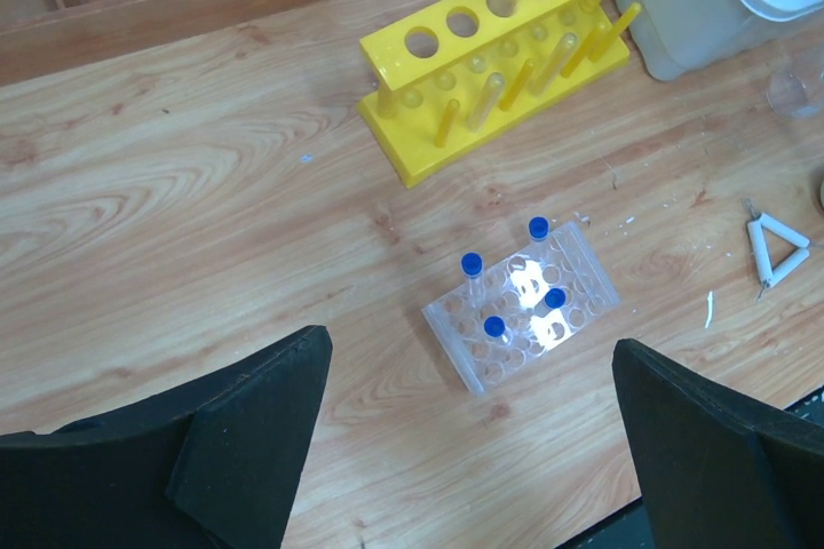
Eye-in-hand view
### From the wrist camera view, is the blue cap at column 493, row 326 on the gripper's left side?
Nope

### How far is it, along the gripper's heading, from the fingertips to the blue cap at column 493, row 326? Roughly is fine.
10 cm

